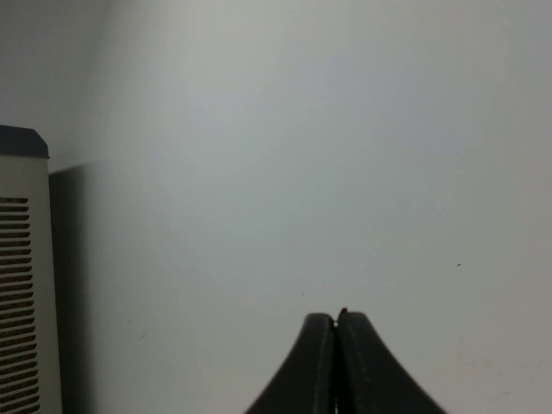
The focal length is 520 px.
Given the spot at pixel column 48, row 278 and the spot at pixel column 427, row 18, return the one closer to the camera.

the spot at pixel column 427, row 18

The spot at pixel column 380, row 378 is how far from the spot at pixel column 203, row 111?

about 97.2 centimetres

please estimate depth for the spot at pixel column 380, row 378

about 8.5 centimetres

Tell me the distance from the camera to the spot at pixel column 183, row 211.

about 105.7 centimetres

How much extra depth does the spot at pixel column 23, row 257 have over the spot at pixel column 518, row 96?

about 58.5 centimetres

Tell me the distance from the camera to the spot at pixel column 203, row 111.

about 102.1 centimetres

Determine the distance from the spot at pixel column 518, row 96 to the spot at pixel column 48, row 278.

about 109.0 centimetres

